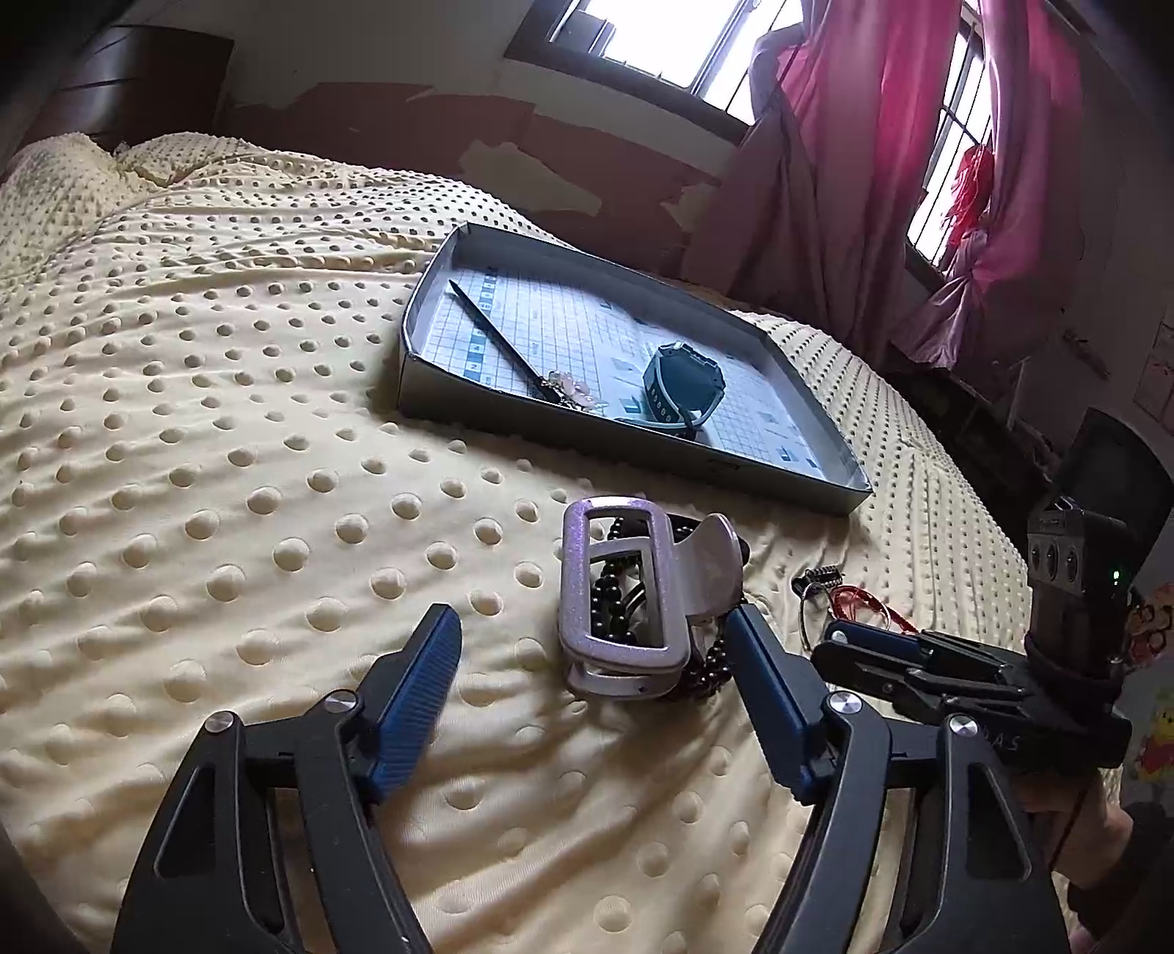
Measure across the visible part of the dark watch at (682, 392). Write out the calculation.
Actual size ~ 5.4 cm
Edges: (645, 369), (714, 412)
Apparent size = sqrt((714 - 645)**2 + (412 - 369)**2) = 81 px
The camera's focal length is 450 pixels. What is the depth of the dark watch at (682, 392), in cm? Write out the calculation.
Depth = focal length * actual size / apparent size = 450 * 5.4 / 81 = 30.0 cm
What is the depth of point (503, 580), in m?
0.142
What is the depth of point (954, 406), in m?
0.948
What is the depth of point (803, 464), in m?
0.359
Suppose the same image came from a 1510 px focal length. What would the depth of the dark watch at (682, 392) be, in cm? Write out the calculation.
Depth = focal length * actual size / apparent size = 1510 * 5.4 / 81 = 100.7 cm
